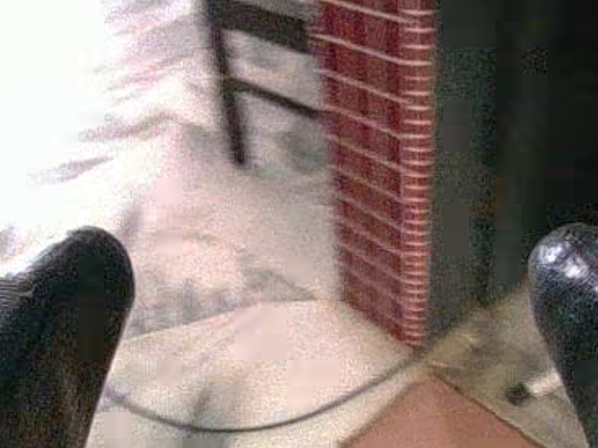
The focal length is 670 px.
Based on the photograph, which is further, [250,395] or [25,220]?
[25,220]

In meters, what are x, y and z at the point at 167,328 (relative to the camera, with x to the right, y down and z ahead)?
(-0.213, 0.167, 1.063)

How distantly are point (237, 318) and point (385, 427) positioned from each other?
298 millimetres

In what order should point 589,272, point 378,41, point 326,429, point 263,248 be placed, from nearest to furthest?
point 589,272 < point 378,41 < point 326,429 < point 263,248

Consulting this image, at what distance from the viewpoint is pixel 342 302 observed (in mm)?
1067

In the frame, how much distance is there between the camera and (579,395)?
0.09m

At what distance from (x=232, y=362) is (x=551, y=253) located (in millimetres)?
938

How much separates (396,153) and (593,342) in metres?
0.70

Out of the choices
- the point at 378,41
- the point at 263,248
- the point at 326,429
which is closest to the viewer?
the point at 378,41

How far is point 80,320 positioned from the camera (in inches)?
3.17

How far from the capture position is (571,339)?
8.9cm

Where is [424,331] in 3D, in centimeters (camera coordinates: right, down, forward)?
(18.0, 15.5, 96.3)

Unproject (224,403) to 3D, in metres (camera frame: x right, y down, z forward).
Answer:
(-0.108, 0.256, 0.949)

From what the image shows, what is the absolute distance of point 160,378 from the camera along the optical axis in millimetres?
989

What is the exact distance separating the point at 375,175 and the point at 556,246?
0.74m

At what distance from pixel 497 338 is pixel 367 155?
0.37 meters

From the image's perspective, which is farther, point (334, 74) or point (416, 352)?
point (416, 352)

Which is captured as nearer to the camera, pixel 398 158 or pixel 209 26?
pixel 398 158

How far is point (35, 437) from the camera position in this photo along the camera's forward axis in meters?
0.07

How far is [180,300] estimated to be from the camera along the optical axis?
1.10 meters

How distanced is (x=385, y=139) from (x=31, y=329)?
72.9 cm

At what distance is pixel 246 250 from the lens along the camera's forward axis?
1.18 meters

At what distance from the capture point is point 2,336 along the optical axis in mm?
67
